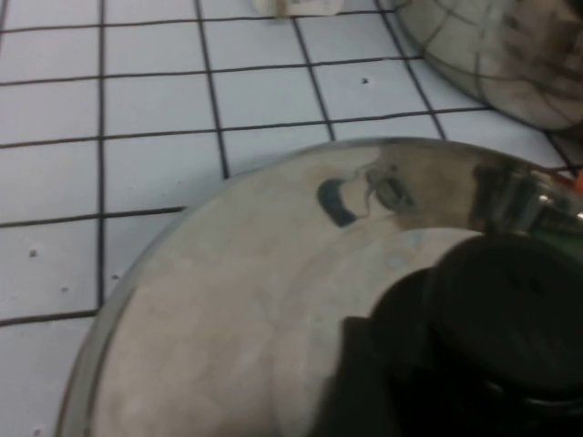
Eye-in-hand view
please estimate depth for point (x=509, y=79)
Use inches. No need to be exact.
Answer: Approx. 10 inches.
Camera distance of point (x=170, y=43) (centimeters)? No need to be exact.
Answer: Approx. 28 centimeters.
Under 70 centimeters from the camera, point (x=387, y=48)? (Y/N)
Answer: Y.
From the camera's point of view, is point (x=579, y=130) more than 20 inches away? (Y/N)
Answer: N.
